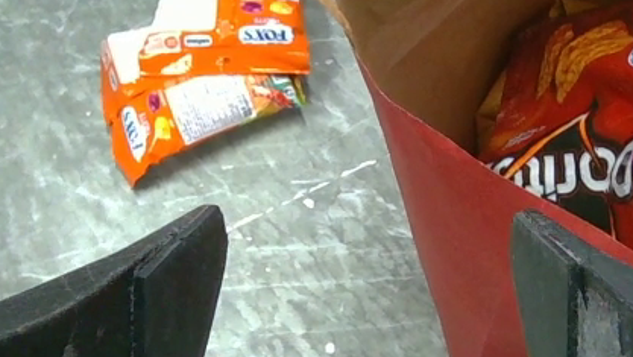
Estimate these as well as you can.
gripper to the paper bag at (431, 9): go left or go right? right
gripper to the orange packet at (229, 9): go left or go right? left
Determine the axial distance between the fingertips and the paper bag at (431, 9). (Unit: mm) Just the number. 199
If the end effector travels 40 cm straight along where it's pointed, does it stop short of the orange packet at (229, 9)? No
